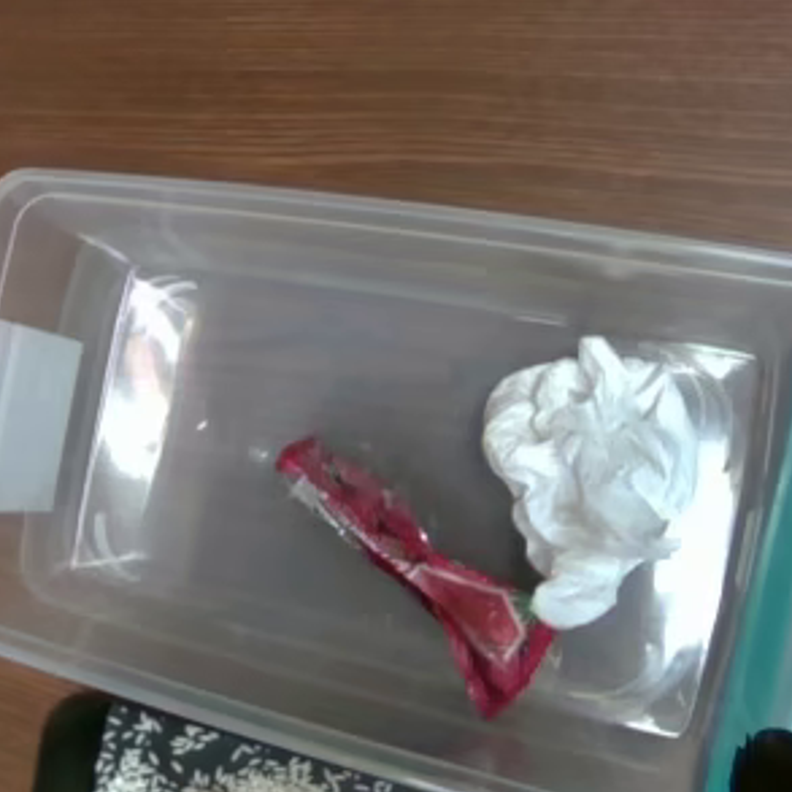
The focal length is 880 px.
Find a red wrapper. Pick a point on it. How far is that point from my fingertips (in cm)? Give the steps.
Where the fingertips would meet: pixel (308, 765), depth ≈ 9.5 cm
Red wrapper: pixel (479, 609), depth ≈ 35.1 cm
Ahead = object depth − fingertip depth = 35.1 − 9.5 = 25.6 cm
Right of the fingertips ≈ 6.6 cm
Down from the fingertips ≈ 2.8 cm
Straight-line distance = √(ahead² + right² + down²) = √(25.6² + 6.6² + 2.8²) = 26.6 cm
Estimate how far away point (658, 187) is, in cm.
37.1
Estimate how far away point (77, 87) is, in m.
0.462
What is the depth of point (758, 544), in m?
0.340
